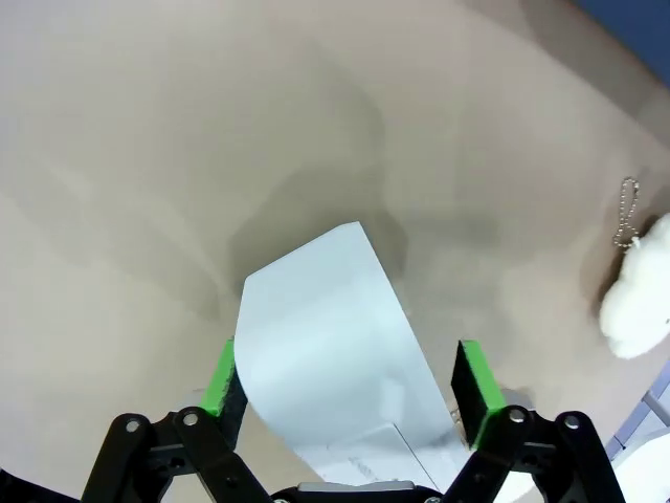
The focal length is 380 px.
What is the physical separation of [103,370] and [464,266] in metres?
0.188

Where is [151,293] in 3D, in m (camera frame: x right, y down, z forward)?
(-0.081, 0.015, 0.152)

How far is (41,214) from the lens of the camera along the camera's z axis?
5.09 inches

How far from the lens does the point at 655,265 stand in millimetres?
154

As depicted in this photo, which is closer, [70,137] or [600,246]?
[70,137]

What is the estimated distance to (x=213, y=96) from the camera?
0.410 feet

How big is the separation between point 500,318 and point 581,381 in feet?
0.389

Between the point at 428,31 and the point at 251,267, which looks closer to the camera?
the point at 428,31

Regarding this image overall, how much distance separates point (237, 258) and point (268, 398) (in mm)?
72

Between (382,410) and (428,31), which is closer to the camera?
(382,410)

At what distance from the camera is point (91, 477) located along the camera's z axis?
0.068m

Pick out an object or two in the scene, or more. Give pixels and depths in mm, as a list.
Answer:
- clock [326,347]: 97 mm

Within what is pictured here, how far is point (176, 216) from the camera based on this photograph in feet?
0.461

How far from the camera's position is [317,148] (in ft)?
0.455

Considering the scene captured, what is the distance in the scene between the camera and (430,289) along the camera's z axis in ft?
0.563

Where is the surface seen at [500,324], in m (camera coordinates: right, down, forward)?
(0.088, 0.035, 0.188)

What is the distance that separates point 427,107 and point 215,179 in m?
0.087

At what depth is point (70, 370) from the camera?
16.2cm
